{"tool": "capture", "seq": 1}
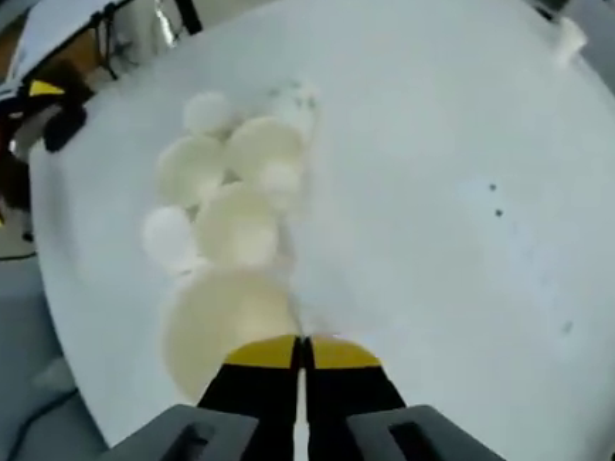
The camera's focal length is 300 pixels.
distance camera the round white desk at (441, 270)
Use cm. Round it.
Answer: 31 cm
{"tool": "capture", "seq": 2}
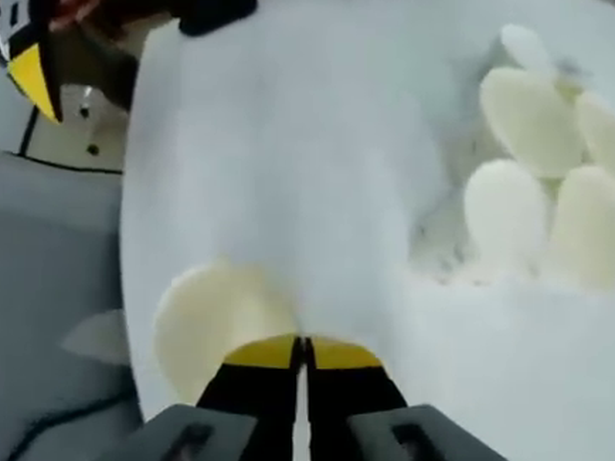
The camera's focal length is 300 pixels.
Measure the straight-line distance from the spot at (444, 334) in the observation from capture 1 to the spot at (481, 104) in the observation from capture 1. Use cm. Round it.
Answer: 33 cm
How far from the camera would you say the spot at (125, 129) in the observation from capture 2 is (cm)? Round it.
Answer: 119 cm
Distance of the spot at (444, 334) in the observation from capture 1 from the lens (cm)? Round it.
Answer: 29 cm
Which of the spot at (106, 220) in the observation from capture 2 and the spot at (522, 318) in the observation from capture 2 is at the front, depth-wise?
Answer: The spot at (522, 318) in the observation from capture 2
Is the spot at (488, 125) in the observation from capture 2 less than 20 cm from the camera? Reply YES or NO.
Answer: YES
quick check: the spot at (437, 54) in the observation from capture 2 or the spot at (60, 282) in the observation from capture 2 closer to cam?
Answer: The spot at (60, 282) in the observation from capture 2
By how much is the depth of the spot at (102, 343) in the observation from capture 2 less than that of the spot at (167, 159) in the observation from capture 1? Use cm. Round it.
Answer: 6 cm
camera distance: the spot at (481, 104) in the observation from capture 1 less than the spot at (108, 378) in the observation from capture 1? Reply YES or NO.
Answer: NO
